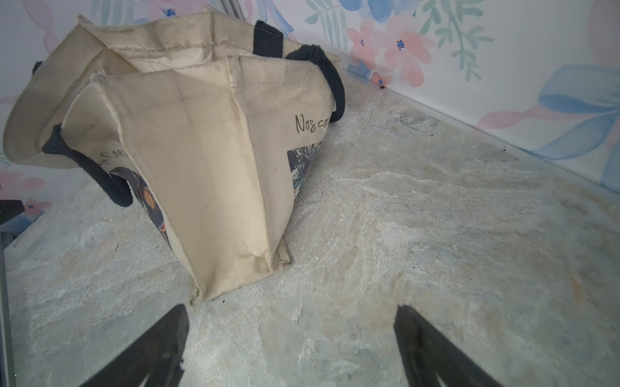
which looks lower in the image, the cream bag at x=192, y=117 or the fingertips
The fingertips
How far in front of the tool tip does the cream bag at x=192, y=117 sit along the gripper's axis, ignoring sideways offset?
0.148m
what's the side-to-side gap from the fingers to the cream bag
Left by 0.102m
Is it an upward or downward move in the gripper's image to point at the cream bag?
Up
